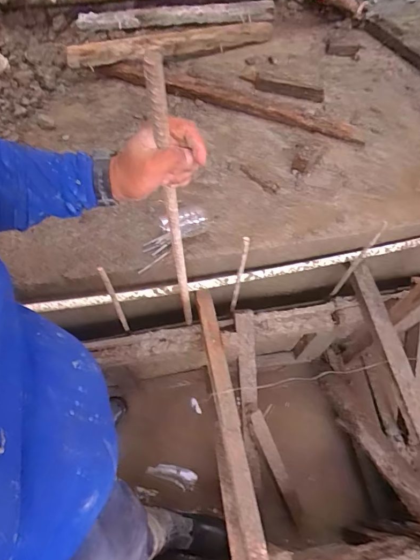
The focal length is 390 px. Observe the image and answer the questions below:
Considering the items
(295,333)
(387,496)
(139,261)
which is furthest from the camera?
(387,496)

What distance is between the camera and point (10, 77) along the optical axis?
42.69 inches

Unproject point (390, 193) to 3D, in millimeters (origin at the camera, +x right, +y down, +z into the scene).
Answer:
(512, -246, 1127)

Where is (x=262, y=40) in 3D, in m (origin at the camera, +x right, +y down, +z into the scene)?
(0.164, -0.754, 1.248)

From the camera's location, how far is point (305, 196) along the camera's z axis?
110.4cm

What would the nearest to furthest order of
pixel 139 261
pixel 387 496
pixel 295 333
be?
pixel 139 261
pixel 295 333
pixel 387 496

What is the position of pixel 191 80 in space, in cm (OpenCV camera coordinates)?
(-5.3, -57.0, 112.7)

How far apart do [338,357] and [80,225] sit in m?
0.96

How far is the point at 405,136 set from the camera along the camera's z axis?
1217mm

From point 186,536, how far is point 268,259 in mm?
832

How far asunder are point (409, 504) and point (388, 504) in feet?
1.27

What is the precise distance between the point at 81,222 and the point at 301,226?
0.58 metres

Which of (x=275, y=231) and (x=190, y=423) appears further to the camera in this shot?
(x=190, y=423)

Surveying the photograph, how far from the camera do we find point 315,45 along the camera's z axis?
1.30m

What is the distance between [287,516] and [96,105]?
1.40 m

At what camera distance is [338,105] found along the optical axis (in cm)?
122.5

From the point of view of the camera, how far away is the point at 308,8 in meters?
1.32

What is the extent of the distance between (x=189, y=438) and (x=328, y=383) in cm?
50.7

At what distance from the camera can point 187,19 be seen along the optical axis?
1187mm

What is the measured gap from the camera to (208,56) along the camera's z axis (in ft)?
4.00

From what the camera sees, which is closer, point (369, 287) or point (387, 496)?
point (369, 287)

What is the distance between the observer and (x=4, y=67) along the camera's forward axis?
107.1 cm

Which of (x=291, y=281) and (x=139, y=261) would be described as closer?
(x=139, y=261)
